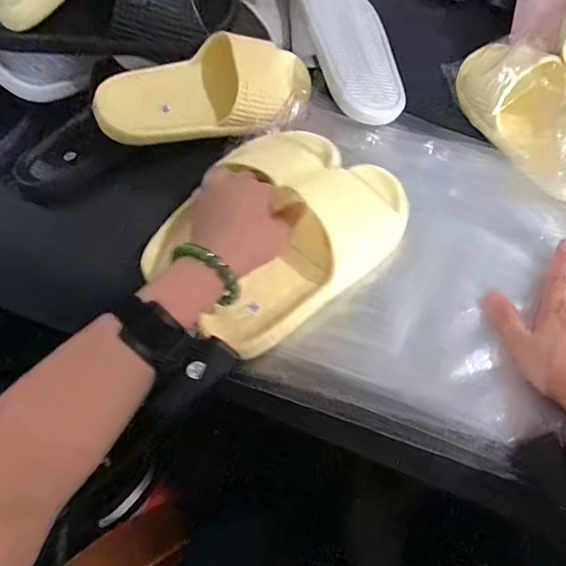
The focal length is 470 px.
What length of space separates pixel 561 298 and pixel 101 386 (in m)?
0.382

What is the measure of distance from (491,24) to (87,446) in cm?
70.7

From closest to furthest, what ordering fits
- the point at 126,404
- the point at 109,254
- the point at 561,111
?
the point at 126,404 < the point at 561,111 < the point at 109,254

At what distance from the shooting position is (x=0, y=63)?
1.828ft

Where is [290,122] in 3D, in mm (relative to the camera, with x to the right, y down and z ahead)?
(12, -194, 564)

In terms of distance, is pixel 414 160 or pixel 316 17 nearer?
pixel 414 160

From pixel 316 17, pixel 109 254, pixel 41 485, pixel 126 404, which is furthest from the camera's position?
pixel 109 254

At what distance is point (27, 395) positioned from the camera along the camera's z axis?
0.338 metres

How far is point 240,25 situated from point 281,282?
1.116ft

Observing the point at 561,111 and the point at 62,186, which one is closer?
the point at 561,111

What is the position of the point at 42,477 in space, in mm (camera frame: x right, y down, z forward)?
(-155, 127, 334)

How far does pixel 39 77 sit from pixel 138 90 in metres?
0.137

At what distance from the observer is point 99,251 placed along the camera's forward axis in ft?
2.076

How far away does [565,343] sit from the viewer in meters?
0.364

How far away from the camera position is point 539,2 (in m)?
0.544

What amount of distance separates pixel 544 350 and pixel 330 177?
0.254 meters

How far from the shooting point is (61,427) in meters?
0.344

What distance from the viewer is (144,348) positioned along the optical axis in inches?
14.64

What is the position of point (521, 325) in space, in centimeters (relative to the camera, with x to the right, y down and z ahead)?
(20.9, 3.7, 39.1)

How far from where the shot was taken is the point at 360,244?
1.488 feet

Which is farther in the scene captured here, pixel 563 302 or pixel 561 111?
pixel 561 111

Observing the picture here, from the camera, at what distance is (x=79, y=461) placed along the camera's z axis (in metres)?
0.355

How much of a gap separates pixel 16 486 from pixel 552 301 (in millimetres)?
427
